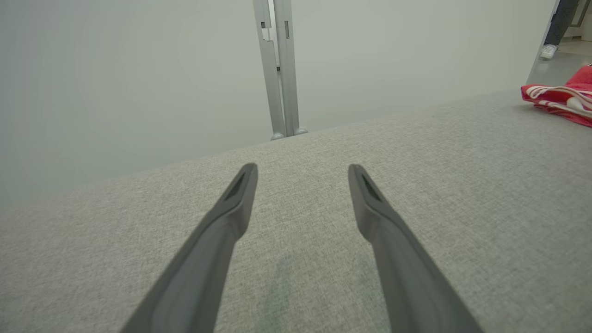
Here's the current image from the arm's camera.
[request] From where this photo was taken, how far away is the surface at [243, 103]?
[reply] Estimated at 54.7 cm.
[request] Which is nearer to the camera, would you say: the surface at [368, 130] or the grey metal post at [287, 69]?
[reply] The surface at [368, 130], it seems.
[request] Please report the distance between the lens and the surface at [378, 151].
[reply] Close to 23.6 cm.
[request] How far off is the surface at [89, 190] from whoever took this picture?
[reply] 23.0 cm.
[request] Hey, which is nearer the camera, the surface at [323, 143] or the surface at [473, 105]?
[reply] It looks like the surface at [323, 143] is nearer.
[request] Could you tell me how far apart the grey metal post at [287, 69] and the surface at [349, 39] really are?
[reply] Estimated: 16.9 cm.
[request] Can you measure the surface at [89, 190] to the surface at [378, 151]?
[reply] My estimate is 30.4 cm.
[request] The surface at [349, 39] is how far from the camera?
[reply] I'd estimate 55.1 cm.
